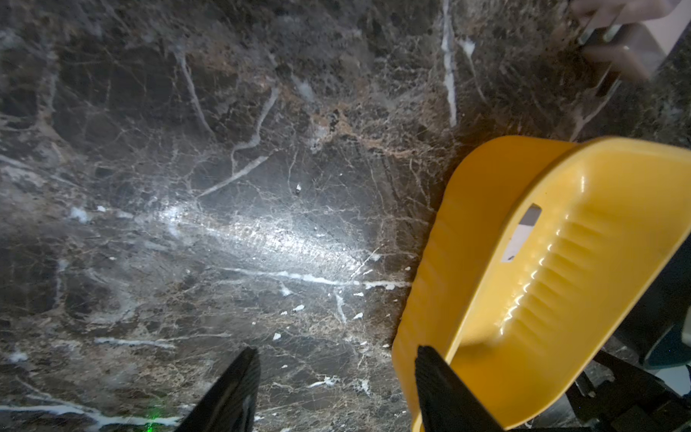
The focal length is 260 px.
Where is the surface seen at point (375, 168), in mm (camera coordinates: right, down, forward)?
(19, -29, 168)

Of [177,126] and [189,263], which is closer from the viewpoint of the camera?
[177,126]

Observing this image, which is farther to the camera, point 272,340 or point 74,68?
point 272,340

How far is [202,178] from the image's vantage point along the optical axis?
139mm

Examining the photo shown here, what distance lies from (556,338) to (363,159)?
0.246m

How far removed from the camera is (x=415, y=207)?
0.191 meters

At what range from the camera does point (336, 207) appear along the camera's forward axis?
0.562ft

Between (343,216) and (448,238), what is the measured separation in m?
0.072

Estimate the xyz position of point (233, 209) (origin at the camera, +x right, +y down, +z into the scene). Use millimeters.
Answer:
(-68, -4, 152)

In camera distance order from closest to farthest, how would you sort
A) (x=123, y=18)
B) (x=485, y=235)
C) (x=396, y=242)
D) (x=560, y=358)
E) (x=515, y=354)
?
(x=123, y=18) < (x=485, y=235) < (x=396, y=242) < (x=560, y=358) < (x=515, y=354)

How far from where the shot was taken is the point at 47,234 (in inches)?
5.02

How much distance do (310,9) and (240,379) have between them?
0.483 ft

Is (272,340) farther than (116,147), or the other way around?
(272,340)

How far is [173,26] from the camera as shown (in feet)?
0.359

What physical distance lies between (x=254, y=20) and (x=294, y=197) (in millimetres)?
86

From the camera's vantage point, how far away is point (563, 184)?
220 mm

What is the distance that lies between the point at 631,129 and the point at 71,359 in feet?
1.467

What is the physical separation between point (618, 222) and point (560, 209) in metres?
0.036

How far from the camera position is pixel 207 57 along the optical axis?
11.8 centimetres

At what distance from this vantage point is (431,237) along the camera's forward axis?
195 millimetres

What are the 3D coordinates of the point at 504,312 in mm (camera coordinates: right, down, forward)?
(165, 94, 276)

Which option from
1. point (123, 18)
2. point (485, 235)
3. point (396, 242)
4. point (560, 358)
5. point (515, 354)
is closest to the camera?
point (123, 18)

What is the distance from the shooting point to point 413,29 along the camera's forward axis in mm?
140
